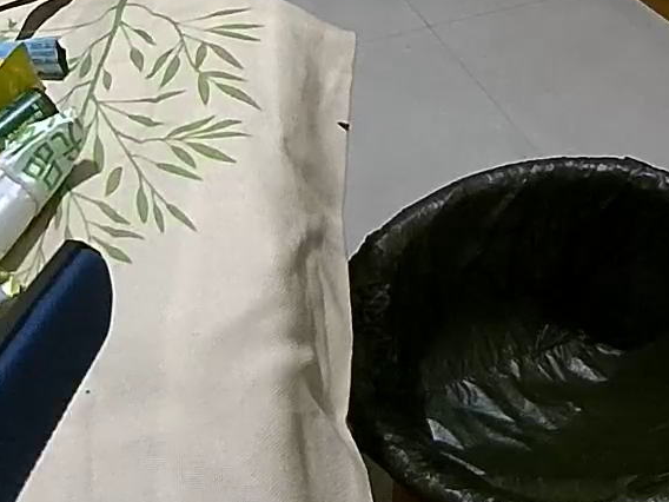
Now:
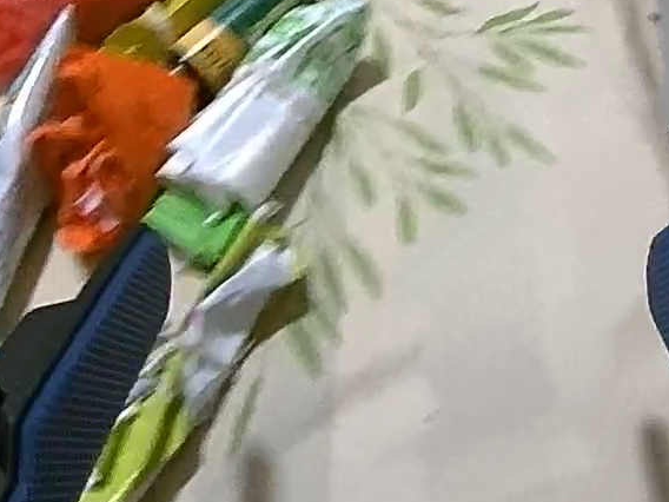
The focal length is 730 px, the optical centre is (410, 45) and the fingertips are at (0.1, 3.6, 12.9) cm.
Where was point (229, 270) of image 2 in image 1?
out of view
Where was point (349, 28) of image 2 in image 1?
[65, 136]
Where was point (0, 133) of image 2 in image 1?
out of view
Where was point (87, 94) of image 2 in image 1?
out of view
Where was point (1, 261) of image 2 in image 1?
out of view
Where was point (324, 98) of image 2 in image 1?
[48, 184]
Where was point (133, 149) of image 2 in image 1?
out of view
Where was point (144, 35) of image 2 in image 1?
out of view
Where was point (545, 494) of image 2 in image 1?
[150, 443]
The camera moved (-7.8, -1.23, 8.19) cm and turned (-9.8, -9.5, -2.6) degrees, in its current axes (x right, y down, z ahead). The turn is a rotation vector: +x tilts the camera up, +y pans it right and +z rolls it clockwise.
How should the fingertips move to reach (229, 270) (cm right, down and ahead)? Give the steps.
Match in image 1: out of view, so can't triangulate
Depth by eye ~ 16.9 cm
Right of the camera ~ -4.5 cm
Down from the camera ~ 5.5 cm
Offset = (right, down, depth) - fingertips = (-4.5, 5.5, 16.9) - (0.1, 3.6, 12.9) = (-4.6, 1.9, 4.0) cm
Would the fingertips close on that exact spot? no
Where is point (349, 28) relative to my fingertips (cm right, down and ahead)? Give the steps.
Match in image 1: (65, 136)
Lens distortion: too large to triangulate
Depth by eye ~ 21.8 cm
Right of the camera = (x - centre x) * depth / focal length = (349 - 410) * 21.8 / 730 = -1.8 cm
Down from the camera = (y - centre y) * depth / focal length = (28 - 45) * 21.8 / 730 = -0.5 cm
Offset = (right, down, depth) - fingertips = (-1.8, -0.5, 21.8) - (0.1, 3.6, 12.9) = (-1.9, -4.1, 8.9) cm
Would the fingertips close on that exact spot? no
